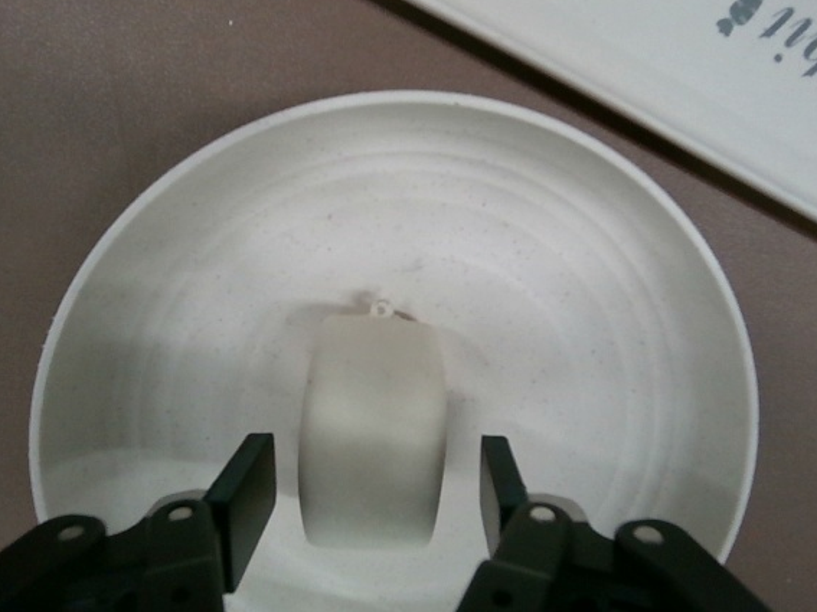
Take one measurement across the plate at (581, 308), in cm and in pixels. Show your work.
Physical span ~ 19.0 cm
Edge pixels: (44, 348), (750, 354)
Apparent span = sqrt((750 - 44)**2 + (354 - 348)**2) = 706 px
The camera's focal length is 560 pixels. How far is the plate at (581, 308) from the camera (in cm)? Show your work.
Depth = focal length * physical span / apparent span = 560 * 19.0 / 706 = 15.1 cm
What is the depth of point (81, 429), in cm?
15.0
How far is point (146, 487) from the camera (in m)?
0.16
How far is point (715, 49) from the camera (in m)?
0.16
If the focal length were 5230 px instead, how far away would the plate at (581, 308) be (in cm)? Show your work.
Depth = focal length * physical span / apparent span = 5230 * 19.0 / 706 = 140.8 cm
